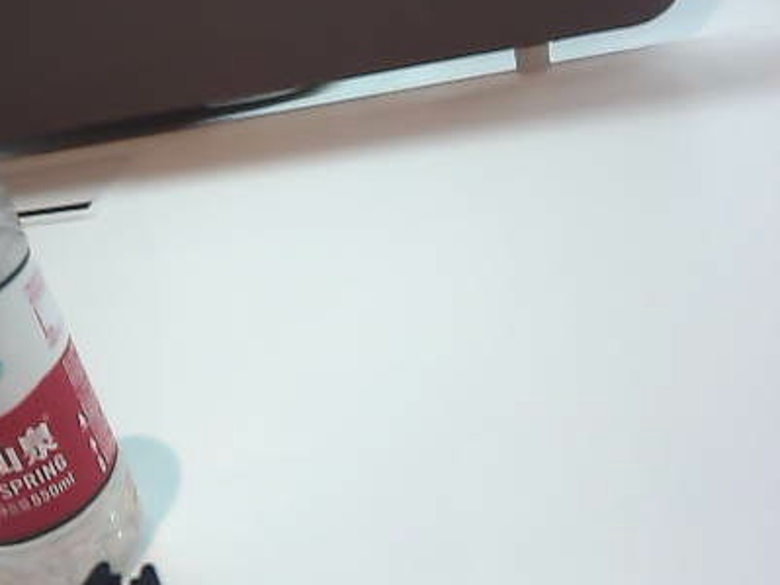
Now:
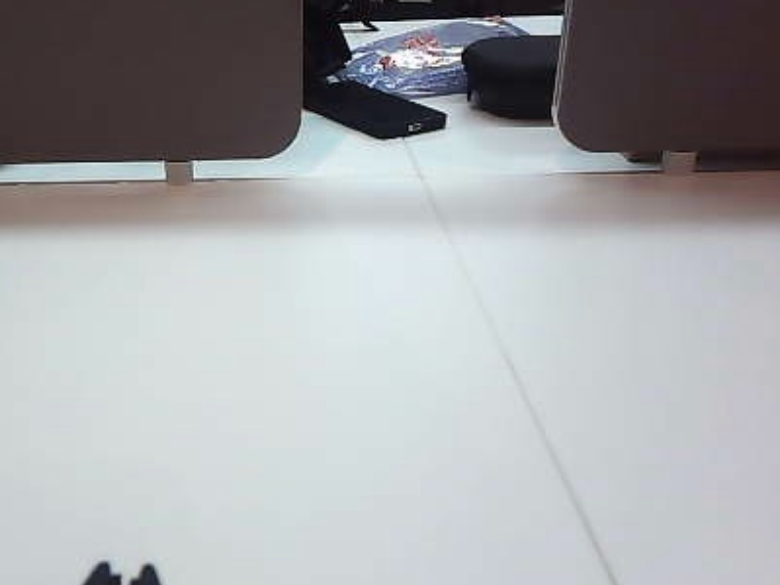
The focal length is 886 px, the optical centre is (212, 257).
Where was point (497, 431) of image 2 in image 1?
out of view
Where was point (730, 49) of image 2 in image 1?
out of view
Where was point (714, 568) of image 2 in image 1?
out of view
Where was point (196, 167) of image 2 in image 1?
[553, 48]
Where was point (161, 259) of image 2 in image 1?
[540, 158]
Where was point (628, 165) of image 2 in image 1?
out of view
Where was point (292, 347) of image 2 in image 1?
[747, 243]
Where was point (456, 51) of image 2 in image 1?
out of view
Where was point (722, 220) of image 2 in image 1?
out of view
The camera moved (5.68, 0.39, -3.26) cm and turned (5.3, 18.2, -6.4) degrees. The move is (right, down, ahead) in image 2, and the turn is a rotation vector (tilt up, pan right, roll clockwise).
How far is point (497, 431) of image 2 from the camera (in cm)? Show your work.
Same point in image 1: out of view, so can't triangulate
Depth ≈ 40.8 cm
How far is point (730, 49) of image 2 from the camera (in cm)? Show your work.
Same point in image 1: out of view, so can't triangulate
Depth ≈ 65.0 cm
